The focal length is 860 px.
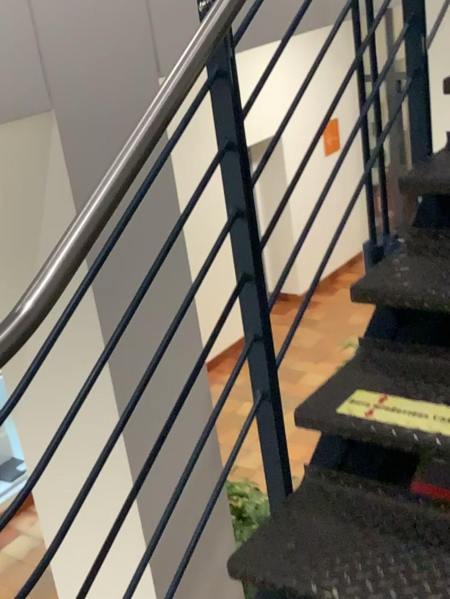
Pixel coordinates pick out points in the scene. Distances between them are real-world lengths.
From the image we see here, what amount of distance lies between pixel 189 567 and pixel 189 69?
2494mm

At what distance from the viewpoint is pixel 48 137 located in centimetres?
261

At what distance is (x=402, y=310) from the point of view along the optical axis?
2055mm

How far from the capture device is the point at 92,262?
1283 mm

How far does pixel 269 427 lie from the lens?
1.79 metres

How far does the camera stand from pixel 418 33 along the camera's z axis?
2188mm

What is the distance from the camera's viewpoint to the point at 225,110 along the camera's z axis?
1564 mm

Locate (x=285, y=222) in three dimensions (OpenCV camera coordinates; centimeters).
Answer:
(13, -16, 182)

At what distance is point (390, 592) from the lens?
59.4 inches

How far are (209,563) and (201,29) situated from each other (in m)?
2.56

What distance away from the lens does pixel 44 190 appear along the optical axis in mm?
2691

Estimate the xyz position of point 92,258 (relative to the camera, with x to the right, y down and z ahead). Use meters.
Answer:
(-0.20, -0.06, 1.28)

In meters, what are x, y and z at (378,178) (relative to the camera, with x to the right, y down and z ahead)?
(0.40, -0.32, 2.27)

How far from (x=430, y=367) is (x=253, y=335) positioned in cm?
43

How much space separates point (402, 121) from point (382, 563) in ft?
3.76

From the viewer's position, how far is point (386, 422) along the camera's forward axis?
171 centimetres
